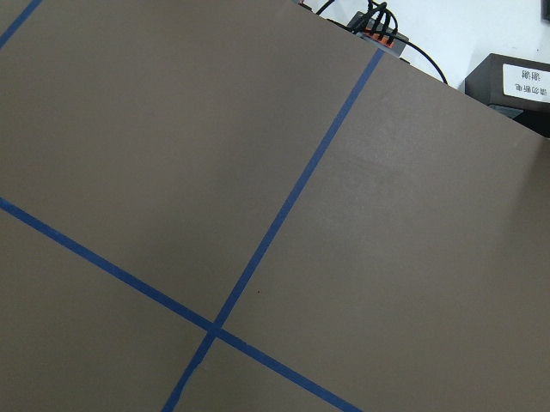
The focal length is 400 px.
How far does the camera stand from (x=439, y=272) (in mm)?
449

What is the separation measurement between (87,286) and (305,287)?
0.763ft

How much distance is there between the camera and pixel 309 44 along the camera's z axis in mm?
502

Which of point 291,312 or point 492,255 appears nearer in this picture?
point 291,312

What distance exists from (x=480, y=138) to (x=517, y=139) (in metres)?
0.05

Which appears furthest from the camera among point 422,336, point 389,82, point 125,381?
point 389,82

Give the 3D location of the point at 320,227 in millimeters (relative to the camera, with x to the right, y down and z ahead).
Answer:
(52, 27, 451)

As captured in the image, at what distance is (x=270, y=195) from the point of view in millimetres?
455

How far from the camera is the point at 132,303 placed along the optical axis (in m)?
0.42

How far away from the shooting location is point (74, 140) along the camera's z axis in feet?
1.49

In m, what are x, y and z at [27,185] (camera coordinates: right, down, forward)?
(-0.275, -0.021, 0.438)

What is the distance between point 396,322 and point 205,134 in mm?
303

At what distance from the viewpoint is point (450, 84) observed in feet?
2.03

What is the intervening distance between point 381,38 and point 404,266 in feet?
1.13

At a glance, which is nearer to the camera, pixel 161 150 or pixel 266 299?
pixel 266 299

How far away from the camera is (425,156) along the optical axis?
1.573 feet

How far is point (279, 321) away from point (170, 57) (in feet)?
1.11

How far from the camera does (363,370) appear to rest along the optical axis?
1.379 feet

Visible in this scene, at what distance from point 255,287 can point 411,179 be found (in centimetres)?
22.3

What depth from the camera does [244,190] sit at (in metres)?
0.45

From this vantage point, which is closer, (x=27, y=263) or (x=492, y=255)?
(x=27, y=263)

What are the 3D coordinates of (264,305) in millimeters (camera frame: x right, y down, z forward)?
(-12, 110, 427)

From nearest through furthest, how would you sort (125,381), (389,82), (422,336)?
(125,381) < (422,336) < (389,82)
